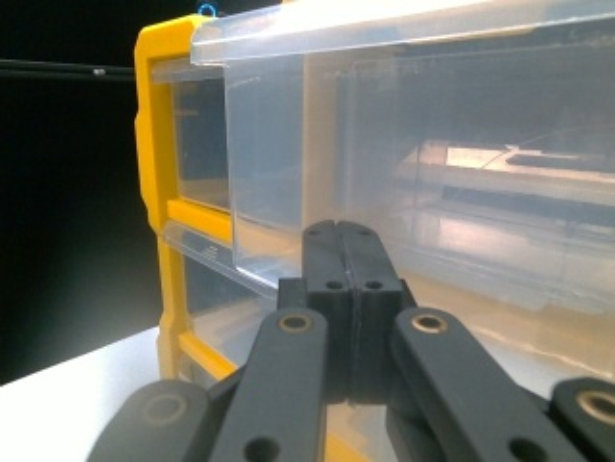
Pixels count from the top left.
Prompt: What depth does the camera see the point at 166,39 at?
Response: Around 22.3cm.

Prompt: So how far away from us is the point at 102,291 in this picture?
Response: Roughly 124.2cm.

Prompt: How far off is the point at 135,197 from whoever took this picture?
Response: The point at 135,197 sits about 128.5cm away.

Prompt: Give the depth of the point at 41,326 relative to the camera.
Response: Around 112.9cm.

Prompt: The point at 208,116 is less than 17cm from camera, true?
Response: no

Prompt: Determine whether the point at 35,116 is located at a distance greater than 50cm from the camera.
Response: yes

